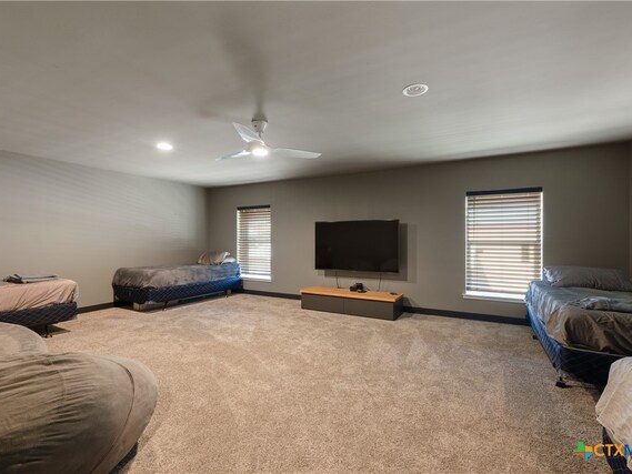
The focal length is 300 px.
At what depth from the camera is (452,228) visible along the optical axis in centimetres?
470

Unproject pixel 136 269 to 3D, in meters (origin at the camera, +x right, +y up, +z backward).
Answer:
(-3.12, -0.56, -5.19)

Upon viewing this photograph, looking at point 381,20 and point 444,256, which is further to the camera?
point 444,256

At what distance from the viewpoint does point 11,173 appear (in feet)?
13.7

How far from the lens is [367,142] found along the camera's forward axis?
3.75 metres

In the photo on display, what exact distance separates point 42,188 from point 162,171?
1.68 m

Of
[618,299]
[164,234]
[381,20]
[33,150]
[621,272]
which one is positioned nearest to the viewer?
[381,20]

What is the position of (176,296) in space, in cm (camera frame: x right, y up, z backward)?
(-248, -106, -531)

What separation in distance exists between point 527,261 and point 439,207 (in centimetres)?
141

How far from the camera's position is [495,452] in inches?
68.0

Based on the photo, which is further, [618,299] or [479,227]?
[479,227]

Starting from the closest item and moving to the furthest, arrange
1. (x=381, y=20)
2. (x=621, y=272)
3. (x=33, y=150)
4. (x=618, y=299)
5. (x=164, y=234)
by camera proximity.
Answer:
(x=381, y=20)
(x=618, y=299)
(x=621, y=272)
(x=33, y=150)
(x=164, y=234)

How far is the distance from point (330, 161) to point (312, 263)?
7.04 feet

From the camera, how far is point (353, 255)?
535 centimetres

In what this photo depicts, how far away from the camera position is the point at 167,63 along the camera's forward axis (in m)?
2.05

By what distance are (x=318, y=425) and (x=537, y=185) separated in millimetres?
4227

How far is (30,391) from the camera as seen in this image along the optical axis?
105cm

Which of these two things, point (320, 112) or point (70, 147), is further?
point (70, 147)

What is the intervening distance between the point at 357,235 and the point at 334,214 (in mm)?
648

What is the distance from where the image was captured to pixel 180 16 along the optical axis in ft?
5.25

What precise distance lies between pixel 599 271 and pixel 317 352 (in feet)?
11.0

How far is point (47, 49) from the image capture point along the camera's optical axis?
74.2 inches

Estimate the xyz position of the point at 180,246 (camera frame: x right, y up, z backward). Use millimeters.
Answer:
(-3007, -223, -6655)
